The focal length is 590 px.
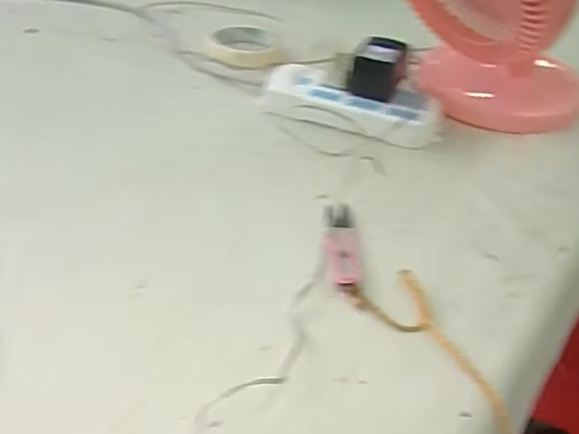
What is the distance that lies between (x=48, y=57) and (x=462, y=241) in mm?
531

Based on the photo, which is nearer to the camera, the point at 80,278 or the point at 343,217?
the point at 80,278

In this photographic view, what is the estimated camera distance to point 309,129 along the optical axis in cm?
59.7

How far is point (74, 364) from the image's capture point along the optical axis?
1.227 ft

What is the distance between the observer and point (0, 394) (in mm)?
363

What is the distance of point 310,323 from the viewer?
0.41m

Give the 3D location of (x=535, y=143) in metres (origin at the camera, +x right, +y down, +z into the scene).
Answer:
(0.258, -0.077, 0.607)

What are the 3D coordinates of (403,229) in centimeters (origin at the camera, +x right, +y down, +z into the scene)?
(9.7, 1.1, 49.3)

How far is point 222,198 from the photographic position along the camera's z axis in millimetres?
514

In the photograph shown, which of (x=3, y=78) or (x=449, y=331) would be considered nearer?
(x=449, y=331)

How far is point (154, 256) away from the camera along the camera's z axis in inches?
17.71

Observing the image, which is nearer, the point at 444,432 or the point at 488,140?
the point at 444,432

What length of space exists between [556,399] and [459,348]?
4.353 feet

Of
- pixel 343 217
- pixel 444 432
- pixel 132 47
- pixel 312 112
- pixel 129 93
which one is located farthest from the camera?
pixel 132 47

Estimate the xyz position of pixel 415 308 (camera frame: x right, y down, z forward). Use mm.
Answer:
(91, 66, 422)

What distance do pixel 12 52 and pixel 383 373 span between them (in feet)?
1.96

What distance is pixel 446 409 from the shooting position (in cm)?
36.2

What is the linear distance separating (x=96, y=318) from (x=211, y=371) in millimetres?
89

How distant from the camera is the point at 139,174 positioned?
1.763 ft

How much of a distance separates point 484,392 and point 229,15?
0.63 meters

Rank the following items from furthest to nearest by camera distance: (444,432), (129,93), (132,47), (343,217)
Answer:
1. (132,47)
2. (129,93)
3. (343,217)
4. (444,432)

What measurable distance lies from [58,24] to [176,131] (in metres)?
0.29

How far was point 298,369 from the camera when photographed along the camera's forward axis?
0.38 metres
